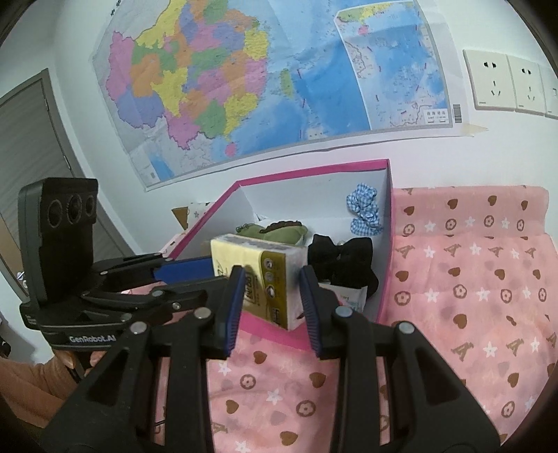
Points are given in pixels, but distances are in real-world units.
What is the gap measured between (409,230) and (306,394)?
0.29 m

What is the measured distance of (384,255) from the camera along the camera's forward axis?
0.27m

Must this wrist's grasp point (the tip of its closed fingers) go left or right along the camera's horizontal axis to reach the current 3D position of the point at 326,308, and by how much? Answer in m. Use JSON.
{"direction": "right", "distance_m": 0.022}

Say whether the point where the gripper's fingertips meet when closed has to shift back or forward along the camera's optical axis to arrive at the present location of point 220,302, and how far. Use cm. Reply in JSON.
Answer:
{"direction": "back", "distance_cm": 4.4}

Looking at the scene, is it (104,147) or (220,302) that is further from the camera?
(104,147)

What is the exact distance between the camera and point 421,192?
0.889ft

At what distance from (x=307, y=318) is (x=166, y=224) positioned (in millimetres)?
853

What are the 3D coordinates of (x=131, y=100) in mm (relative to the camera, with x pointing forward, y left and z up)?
(463, 410, 349)

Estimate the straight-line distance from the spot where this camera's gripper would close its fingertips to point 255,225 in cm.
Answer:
22.7

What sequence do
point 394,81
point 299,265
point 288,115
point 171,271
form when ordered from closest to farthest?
point 299,265
point 171,271
point 394,81
point 288,115

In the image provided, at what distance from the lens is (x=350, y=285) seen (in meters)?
0.23

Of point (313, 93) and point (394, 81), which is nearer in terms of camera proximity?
point (394, 81)

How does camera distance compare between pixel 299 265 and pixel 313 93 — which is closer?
pixel 299 265

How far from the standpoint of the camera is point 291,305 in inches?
4.57

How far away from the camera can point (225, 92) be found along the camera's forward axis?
1.105ft

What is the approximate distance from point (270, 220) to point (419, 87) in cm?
37.3

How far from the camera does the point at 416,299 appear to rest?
0.20m

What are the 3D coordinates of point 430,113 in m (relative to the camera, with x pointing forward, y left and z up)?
(0.209, -0.221, 0.146)

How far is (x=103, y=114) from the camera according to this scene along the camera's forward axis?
0.58 metres

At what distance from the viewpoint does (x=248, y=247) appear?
0.12 meters

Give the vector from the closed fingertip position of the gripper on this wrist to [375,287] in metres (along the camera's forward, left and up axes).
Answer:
(0.095, -0.123, -0.045)

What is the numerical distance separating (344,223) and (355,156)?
0.376 ft

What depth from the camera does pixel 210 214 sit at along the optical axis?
1.214ft

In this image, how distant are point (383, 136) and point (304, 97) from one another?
133 mm

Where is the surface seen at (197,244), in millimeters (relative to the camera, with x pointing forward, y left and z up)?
(344, 122, -43)

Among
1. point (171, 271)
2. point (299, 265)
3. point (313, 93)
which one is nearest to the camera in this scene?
point (299, 265)

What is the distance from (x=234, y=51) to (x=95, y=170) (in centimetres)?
125.1
